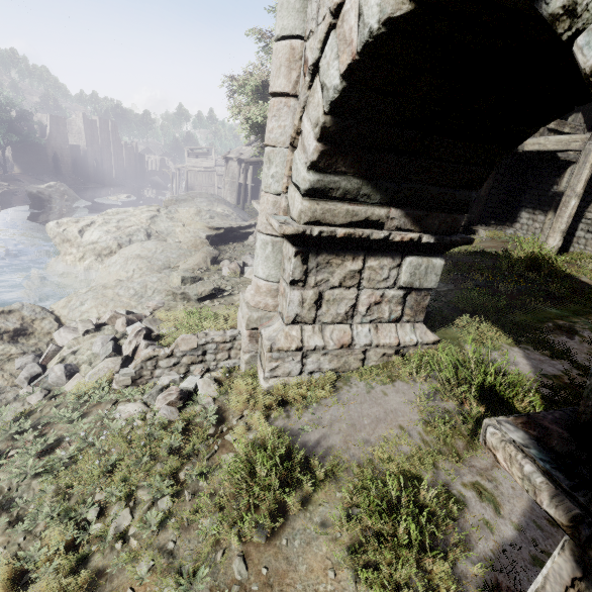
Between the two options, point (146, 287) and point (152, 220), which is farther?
point (152, 220)

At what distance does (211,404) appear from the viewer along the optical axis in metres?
4.96

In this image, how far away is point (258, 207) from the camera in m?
5.45

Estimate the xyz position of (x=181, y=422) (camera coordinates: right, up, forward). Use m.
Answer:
(-1.59, -1.75, 4.49)

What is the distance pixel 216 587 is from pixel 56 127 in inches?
2900

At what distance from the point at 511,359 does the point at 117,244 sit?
15.6 metres

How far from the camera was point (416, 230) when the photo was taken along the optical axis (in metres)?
4.68

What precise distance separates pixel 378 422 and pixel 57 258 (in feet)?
56.4

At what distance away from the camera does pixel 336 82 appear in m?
2.98

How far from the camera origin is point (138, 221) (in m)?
17.2

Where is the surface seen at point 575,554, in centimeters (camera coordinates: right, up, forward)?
(97, -90, 114)

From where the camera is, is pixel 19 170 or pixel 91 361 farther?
pixel 19 170

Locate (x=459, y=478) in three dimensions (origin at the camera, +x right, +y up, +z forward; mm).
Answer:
(1740, -1941, 3473)

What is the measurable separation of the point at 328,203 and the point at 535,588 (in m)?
3.74

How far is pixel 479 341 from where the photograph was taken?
18.5 ft

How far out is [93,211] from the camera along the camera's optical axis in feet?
133

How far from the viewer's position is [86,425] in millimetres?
4710

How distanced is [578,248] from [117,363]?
14.8 meters

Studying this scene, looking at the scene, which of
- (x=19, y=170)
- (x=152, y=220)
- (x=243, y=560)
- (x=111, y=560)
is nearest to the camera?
(x=243, y=560)

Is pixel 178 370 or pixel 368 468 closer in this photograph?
pixel 368 468

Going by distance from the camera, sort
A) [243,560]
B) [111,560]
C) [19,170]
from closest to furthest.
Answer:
[243,560], [111,560], [19,170]

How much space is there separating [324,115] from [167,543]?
4.52 meters

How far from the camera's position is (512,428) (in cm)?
111
